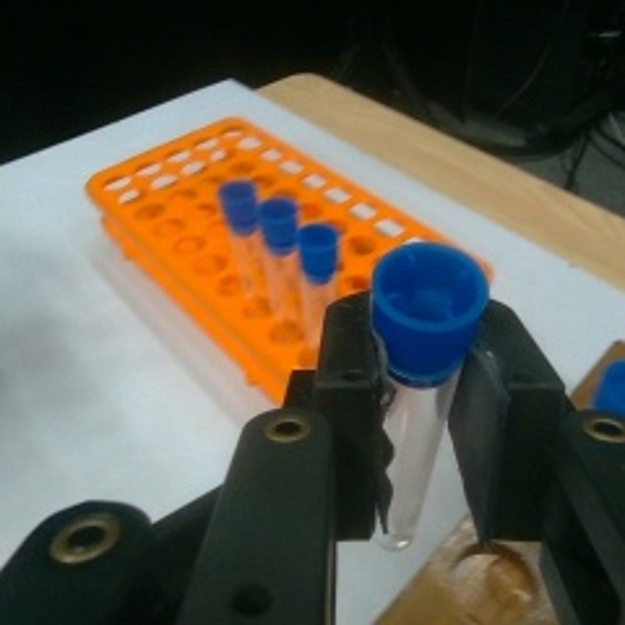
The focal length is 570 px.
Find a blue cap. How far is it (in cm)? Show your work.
Position in the image: (430, 290)
Edges: (430, 243), (430, 384)
Span in the image = 384 − 243 = 141 px
Real span ≈ 2.1 cm
Depth = focal length × real span ÷ span in the image = 570 × 2.1 ÷ 141 = 8.5 cm
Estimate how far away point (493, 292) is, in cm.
35.2
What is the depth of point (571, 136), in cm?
166.4
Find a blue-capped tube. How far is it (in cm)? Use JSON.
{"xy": [319, 238], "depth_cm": 20.4}
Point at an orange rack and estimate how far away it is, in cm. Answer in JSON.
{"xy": [154, 191], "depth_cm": 35.3}
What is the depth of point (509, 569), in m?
0.155
